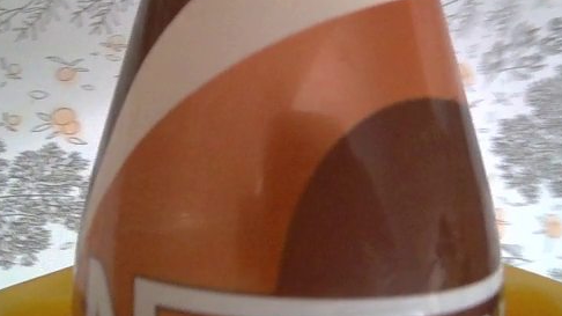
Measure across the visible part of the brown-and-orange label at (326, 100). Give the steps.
Real size ≈ 5.1 cm
Edge pixels: (115, 100), (465, 100)
Size in pixels = 465 - 115 = 350 px
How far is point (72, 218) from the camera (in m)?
0.23
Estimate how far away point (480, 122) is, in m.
0.30
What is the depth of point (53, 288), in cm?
7.2
